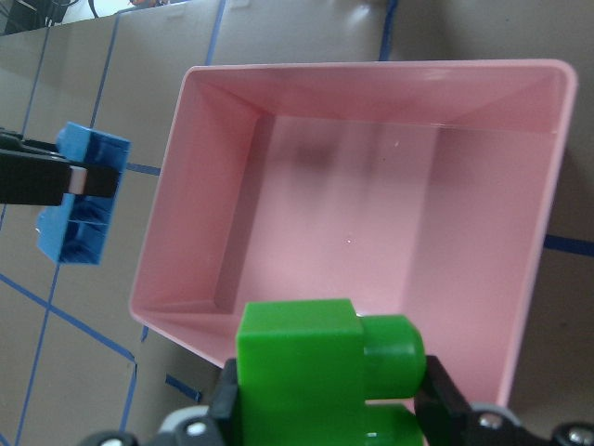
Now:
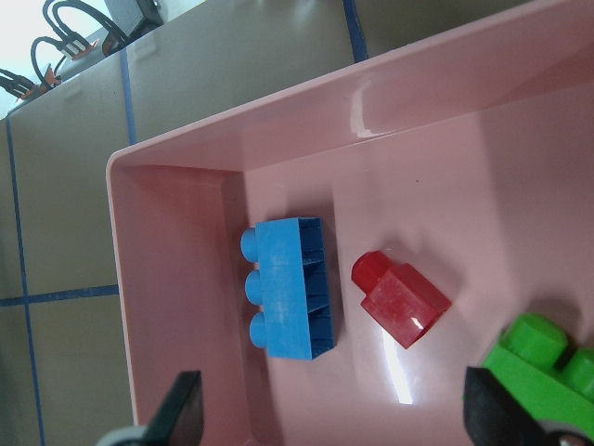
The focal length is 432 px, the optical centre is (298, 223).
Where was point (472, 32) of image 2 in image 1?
[419, 67]
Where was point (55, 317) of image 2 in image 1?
hidden
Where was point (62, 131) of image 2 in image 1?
[157, 40]
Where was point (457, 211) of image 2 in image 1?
[401, 188]
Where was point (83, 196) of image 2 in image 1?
[155, 95]
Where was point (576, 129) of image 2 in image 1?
[491, 159]
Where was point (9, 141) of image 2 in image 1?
[113, 33]
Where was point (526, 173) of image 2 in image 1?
[451, 177]
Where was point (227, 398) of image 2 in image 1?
[206, 266]
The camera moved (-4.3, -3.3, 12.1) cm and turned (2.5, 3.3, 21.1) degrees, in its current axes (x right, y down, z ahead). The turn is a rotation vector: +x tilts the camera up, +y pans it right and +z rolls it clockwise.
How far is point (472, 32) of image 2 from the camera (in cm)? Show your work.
Match in image 1: (419, 67)
Lens distortion: small
Corrected for the turn = (419, 67) rotated by (-2.5, -3.3, -21.1) degrees = (333, 62)
Disparity in x = 333 − 472 = -139 px
Pixels from centre = 333 − 298 = 35 px
Depth = (focal length × move right − pixels from centre × move ahead) / disparity = (432 × (-4.3) − 35 × 12.1) / (-139) = (-1857.6 − 423.5) / (-139) = -2281.1 / (-139) = 16.4 cm
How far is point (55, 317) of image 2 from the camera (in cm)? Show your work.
Match in image 1: hidden, so can't triangulate
Depth by eye ≈ 51.5 cm
